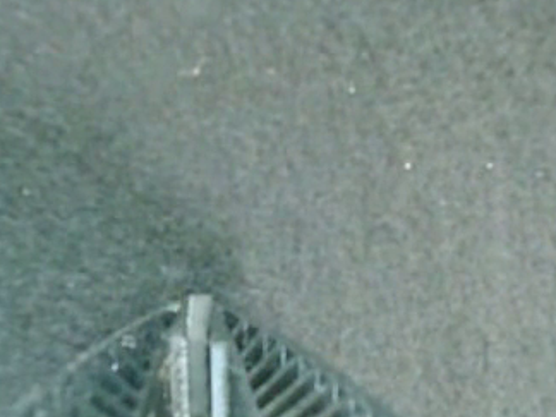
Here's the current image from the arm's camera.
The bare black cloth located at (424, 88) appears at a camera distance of 15cm.
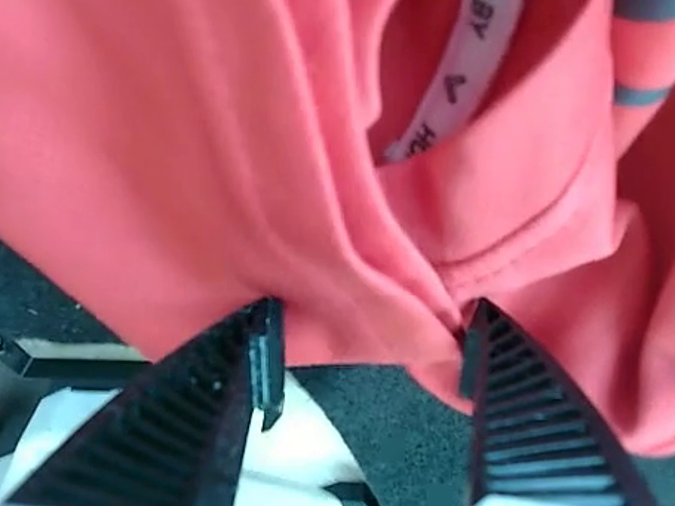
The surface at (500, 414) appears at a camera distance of 10cm.
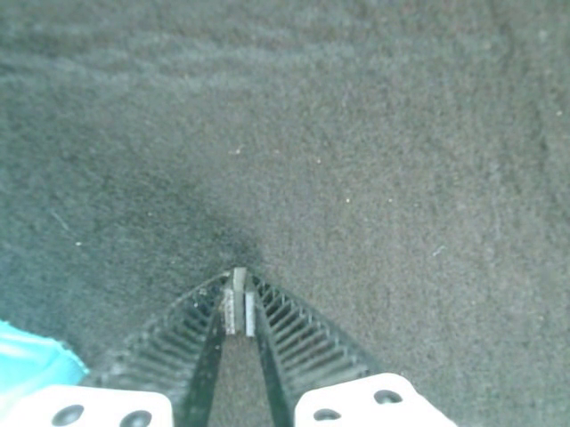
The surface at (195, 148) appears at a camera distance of 15cm.
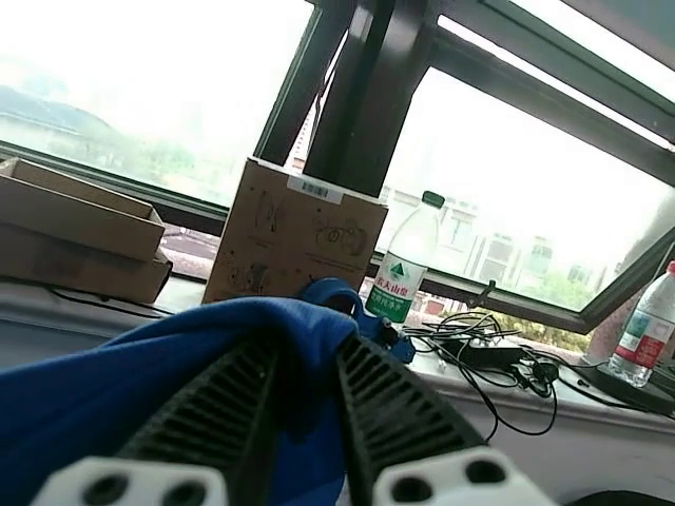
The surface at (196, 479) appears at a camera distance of 7cm.
